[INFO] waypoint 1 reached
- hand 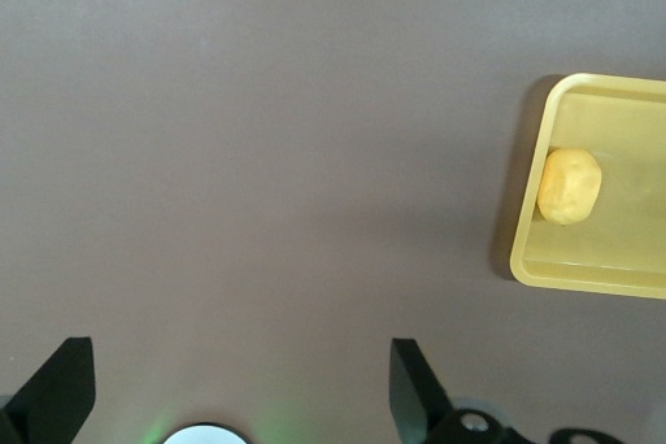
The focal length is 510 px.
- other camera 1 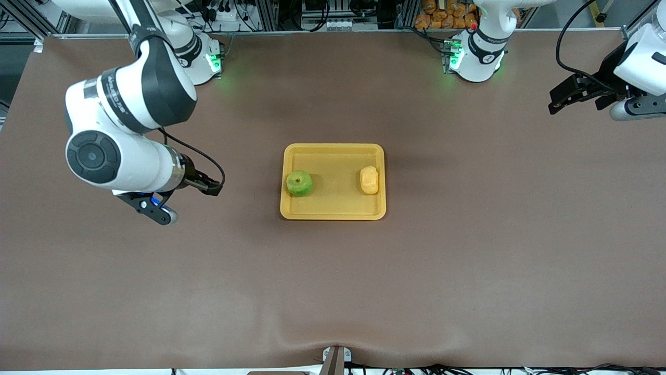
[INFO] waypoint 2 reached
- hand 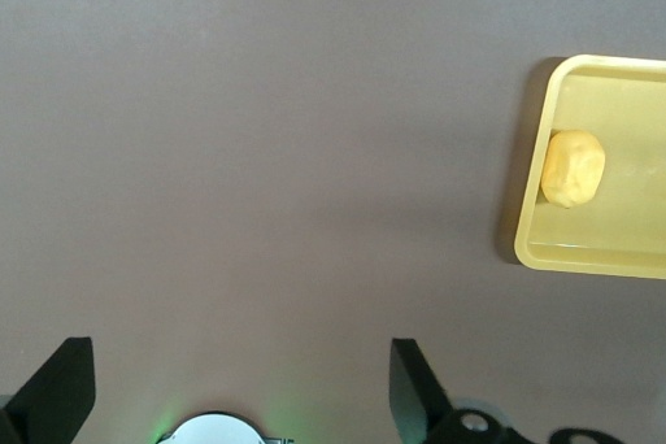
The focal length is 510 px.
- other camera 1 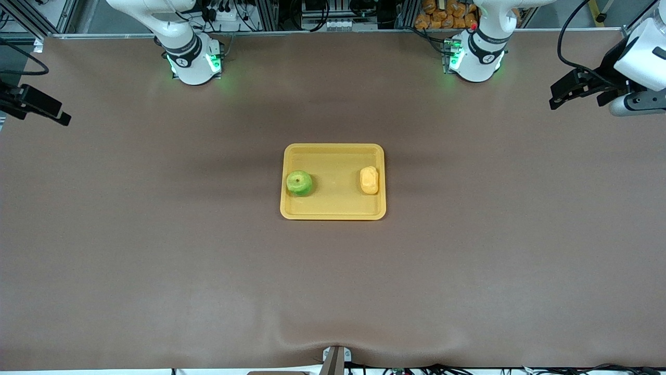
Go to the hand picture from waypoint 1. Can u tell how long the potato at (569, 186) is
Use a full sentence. The longest visible dimension of the potato at (569, 186) is 88 mm.
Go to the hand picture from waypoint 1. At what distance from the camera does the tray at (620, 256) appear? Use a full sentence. The depth of the tray at (620, 256) is 628 mm.
